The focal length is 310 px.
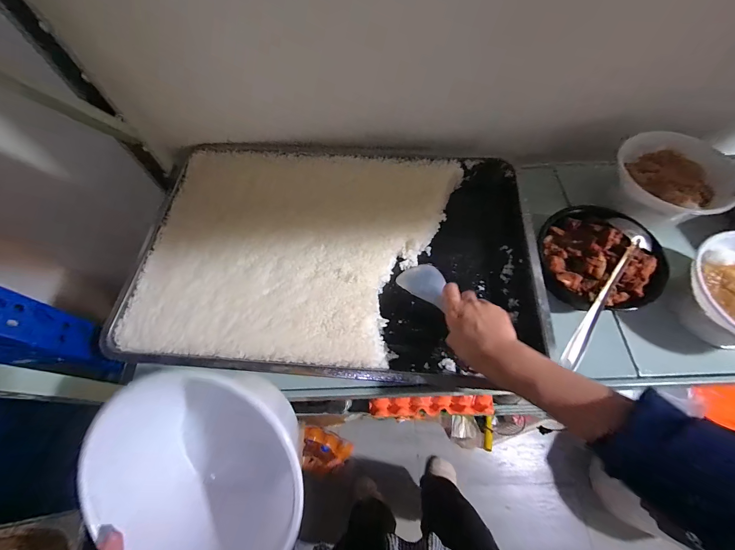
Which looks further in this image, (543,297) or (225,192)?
(225,192)

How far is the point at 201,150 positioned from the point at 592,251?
25.72 inches

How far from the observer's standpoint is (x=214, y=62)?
1.704 ft

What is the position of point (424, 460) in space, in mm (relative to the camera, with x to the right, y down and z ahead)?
(239, 777, 1299)

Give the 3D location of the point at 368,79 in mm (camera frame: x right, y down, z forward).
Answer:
(1, -371, 591)

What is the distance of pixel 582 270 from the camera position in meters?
0.426

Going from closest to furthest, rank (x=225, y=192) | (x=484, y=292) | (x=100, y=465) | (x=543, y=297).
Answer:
(x=100, y=465)
(x=543, y=297)
(x=484, y=292)
(x=225, y=192)

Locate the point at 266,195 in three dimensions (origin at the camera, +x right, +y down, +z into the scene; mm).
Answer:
(-170, -134, 521)

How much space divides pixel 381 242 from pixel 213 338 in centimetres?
27.2

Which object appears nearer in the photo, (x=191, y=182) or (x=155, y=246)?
(x=155, y=246)

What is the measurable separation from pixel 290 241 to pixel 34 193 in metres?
0.807

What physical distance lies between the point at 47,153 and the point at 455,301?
3.416 ft

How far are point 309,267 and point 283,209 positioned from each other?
0.411 ft

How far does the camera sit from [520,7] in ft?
1.671

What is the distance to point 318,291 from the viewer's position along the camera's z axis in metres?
0.439

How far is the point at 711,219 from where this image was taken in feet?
1.849

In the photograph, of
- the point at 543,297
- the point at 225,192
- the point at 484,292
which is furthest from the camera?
the point at 225,192

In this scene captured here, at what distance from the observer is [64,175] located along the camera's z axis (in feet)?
2.762

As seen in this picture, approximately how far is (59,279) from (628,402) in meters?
1.367

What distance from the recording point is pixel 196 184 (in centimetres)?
53.3

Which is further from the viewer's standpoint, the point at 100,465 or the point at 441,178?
the point at 441,178

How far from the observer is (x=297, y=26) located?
530 mm

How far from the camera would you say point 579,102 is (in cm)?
54.7
